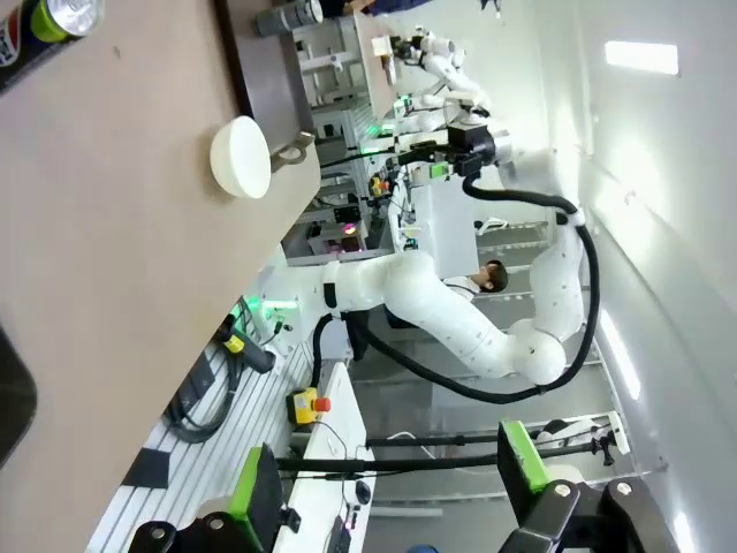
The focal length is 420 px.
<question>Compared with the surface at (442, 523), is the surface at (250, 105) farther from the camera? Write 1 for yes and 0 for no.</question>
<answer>0</answer>
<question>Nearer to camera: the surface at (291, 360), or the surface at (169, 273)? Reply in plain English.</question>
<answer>Out of the surface at (291, 360) and the surface at (169, 273), closest to the camera is the surface at (169, 273).</answer>
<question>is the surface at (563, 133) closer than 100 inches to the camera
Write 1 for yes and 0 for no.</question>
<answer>0</answer>
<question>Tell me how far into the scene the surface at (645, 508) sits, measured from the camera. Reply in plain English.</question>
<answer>From where the picture was taken, the surface at (645, 508) is about 2.6 inches away.</answer>
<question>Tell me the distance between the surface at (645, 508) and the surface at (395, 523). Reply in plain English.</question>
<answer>The surface at (645, 508) and the surface at (395, 523) sit about 126.7 inches from each other.</answer>
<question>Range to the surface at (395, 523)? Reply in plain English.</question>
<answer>The surface at (395, 523) lies at roughly 109.2 inches from the camera.</answer>
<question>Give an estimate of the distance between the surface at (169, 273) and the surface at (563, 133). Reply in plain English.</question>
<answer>A straight line from the surface at (169, 273) to the surface at (563, 133) would be 171.6 inches long.</answer>
